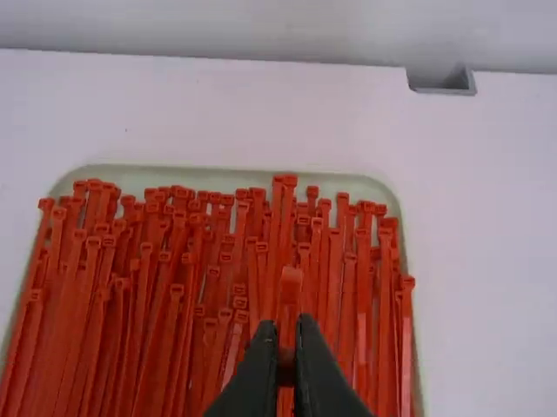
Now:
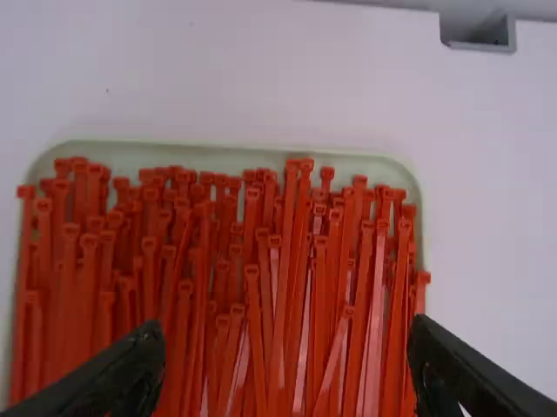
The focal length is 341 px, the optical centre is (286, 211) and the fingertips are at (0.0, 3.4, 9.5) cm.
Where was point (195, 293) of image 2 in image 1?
[185, 296]
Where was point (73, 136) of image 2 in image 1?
[92, 162]
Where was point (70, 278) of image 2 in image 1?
[71, 278]
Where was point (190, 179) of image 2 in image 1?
[188, 195]
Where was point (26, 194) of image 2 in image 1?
[45, 205]
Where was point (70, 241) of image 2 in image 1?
[77, 244]
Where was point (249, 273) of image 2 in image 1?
[237, 277]
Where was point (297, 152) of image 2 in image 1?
[283, 172]
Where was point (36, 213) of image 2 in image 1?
[52, 222]
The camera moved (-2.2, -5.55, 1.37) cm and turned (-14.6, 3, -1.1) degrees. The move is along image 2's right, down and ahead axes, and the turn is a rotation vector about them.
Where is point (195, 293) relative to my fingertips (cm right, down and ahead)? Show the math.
Same point in image 1: (185, 296)
Lens distortion: small
Corrected for the turn = (185, 296) rotated by (14.6, -3, 1.1) degrees = (168, 206)
Parallax in y = 206 − 293 = -87 px
Pixels from centre = 206 − 211 = -5 px
Depth = (focal length × move down − pixels from centre × move ahead) ÷ parallax = (341 × (-5.55) − (-5) × 1.37) ÷ (-87) = (-1892.55 − (-6.85)) ÷ (-87) = -1885.7 ÷ (-87) = 21.7 cm
Right of the camera = (x − centre x) × depth ÷ focal length = (195 − 286) × 21.7 ÷ 341 = -5.8 cm
Down from the camera = (y − centre y) × depth ÷ focal length = (293 − 211) × 21.7 ÷ 341 = 5.2 cm
Offset = (right, down, depth) − fingertips = (-5.8, 5.2, 21.7) − (0.0, 3.4, 9.5) = (-5.8, 1.8, 12.2) cm
Between the fingers? no
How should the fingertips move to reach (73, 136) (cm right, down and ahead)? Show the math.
Same point in image 1: (92, 162)
Lens distortion: small
Corrected for the turn = (92, 162) rotated by (14.6, -3, 1.1) degrees = (53, 60)
Parallax in y = 60 − 136 = -76 px
Pixels from centre = 60 − 211 = -151 px
Depth = (focal length × move down − pixels from centre × move ahead) ÷ parallax = (341 × (-5.55) − (-151) × 1.37) ÷ (-76) = (-1892.55 − (-206.87)) ÷ (-76) = -1685.68 ÷ (-76) = 22.2 cm
Right of the camera = (x − centre x) × depth ÷ focal length = (73 − 286) × 22.2 ÷ 341 = -13.9 cm
Down from the camera = (y − centre y) × depth ÷ focal length = (136 − 211) × 22.2 ÷ 341 = -4.9 cm
Offset = (right, down, depth) − fingertips = (-13.9, -4.9, 22.2) − (0.0, 3.4, 9.5) = (-13.9, -8.3, 12.7) cm
Between the fingers? no
